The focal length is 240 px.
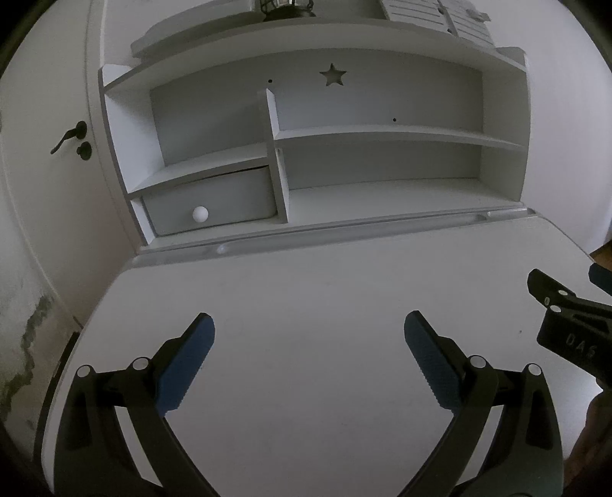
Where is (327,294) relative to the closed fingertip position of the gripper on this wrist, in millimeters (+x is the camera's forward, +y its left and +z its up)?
(86, -21, -7)

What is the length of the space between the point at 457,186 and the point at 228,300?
1.576ft

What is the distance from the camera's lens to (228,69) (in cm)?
31.6

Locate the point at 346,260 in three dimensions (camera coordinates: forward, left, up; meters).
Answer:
(0.254, -0.044, -0.012)

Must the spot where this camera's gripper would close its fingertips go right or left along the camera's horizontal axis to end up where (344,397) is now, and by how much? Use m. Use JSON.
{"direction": "right", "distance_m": 0.026}

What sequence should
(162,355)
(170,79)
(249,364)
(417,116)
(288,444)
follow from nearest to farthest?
(162,355), (288,444), (249,364), (170,79), (417,116)

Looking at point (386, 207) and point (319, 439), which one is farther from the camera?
point (386, 207)

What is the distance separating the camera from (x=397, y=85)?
35.0 centimetres

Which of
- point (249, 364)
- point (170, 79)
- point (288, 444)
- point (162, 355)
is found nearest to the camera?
point (162, 355)

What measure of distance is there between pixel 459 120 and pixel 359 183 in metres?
0.29

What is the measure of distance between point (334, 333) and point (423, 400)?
3.49 inches

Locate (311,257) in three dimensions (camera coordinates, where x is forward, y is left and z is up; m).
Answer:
(0.267, -0.007, -0.008)

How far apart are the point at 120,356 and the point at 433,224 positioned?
41.7 centimetres

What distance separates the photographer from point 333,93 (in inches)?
14.16

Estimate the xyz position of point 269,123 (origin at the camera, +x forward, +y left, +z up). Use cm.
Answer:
(26.2, 4.5, 15.9)

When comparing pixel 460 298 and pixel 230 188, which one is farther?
pixel 230 188

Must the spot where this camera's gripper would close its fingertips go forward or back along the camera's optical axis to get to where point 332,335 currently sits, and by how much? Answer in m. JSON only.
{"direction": "forward", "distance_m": 0.046}

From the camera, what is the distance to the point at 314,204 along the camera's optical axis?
0.39 metres

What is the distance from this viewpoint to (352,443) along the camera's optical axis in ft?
0.34

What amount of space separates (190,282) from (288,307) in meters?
0.13

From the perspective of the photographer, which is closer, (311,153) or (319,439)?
(319,439)

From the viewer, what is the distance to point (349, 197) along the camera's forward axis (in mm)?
401

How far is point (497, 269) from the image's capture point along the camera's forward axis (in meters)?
0.20

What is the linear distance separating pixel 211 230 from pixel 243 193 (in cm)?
8.2

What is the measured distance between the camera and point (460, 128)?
1.274 ft

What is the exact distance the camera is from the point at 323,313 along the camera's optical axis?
19.7 centimetres

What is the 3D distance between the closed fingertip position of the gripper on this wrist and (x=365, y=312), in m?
0.08
